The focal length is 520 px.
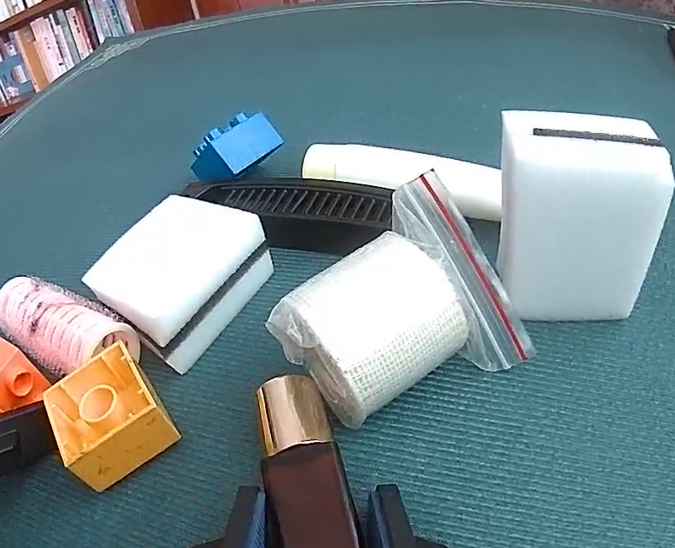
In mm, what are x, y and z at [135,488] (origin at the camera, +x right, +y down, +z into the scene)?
(-59, 61, 132)

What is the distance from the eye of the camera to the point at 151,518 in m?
0.124

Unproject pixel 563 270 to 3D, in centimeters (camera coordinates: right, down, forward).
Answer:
(6.5, -0.3, 13.9)

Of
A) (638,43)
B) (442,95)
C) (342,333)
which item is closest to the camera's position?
(342,333)

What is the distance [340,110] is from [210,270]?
164 mm

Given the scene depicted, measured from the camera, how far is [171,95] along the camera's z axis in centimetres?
36.9

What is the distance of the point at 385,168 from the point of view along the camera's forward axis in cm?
19.7

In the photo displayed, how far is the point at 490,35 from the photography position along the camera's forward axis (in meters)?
0.367

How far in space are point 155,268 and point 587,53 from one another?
0.340 m

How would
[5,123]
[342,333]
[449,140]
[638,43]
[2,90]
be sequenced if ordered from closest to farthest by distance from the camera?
[342,333], [449,140], [638,43], [5,123], [2,90]

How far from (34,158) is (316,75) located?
22.2 centimetres

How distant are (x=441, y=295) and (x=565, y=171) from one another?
4.5 cm

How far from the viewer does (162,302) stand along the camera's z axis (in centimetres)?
15.0

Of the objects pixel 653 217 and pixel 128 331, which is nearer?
pixel 653 217

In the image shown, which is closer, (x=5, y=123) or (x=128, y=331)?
(x=128, y=331)

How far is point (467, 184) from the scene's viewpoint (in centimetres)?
18.8

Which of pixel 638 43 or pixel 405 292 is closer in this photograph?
pixel 405 292

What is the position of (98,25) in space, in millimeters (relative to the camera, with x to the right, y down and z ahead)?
(-588, -665, 1114)

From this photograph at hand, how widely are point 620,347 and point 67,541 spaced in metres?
0.178

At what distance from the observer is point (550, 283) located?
0.468 feet

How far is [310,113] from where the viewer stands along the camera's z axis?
0.292m

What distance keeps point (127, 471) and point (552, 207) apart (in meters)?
0.137

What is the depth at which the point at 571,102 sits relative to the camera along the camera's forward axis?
0.266 metres
